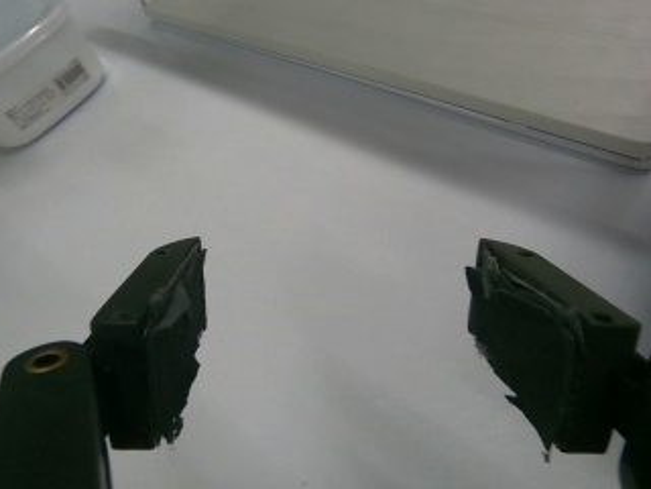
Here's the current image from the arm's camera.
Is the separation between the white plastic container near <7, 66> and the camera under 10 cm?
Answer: No.
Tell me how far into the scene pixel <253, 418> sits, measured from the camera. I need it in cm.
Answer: Around 18.3 cm.
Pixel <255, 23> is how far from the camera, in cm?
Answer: I'd estimate 31.9 cm.
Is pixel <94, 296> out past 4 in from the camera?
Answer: Yes.
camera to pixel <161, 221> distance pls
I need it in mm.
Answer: 255 mm, roughly.
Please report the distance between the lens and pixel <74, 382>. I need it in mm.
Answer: 60 mm or so.
